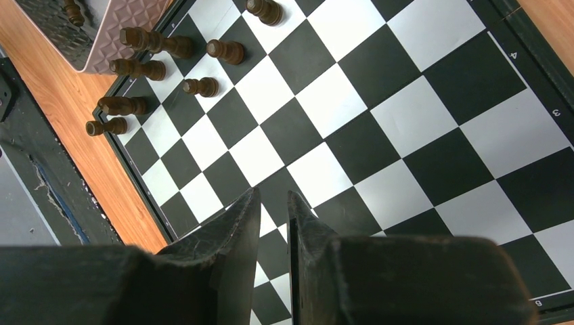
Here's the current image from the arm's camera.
The separation between the fingertips and the board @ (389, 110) measures 90 mm.
